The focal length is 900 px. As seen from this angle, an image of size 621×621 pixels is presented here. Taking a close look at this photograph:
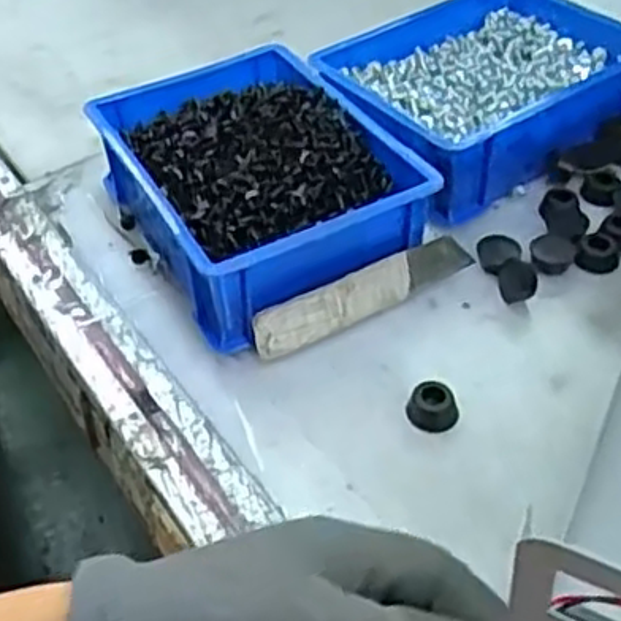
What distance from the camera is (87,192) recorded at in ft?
1.950

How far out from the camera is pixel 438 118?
579mm

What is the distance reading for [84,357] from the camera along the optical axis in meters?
0.491

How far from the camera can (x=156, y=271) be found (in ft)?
1.774

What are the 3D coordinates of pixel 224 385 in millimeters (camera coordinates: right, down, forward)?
(-45, 38, 475)

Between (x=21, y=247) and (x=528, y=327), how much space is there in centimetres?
30.8

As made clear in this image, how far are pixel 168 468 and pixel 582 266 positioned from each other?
0.840 feet

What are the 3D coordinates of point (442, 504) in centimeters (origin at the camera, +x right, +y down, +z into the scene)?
(5.8, 8.5, 42.4)

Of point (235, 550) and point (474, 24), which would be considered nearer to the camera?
point (235, 550)

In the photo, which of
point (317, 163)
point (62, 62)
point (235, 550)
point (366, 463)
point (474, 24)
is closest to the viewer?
point (235, 550)

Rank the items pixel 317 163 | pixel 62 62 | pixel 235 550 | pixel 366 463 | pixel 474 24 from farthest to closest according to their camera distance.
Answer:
pixel 62 62, pixel 474 24, pixel 317 163, pixel 366 463, pixel 235 550

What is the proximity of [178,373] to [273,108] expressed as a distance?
0.170 metres

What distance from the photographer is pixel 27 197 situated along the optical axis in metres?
0.588

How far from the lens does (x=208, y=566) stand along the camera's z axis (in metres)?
0.314

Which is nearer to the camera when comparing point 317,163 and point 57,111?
point 317,163

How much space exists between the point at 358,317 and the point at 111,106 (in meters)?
0.212

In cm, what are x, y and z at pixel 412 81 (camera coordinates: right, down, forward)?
(7.0, -15.6, 60.7)

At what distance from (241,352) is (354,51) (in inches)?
9.54

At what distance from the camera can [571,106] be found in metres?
0.557

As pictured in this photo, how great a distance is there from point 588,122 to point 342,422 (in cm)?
26.6

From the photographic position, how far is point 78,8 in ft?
2.561

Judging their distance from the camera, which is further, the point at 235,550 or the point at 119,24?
the point at 119,24

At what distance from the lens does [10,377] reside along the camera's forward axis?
5.336 feet
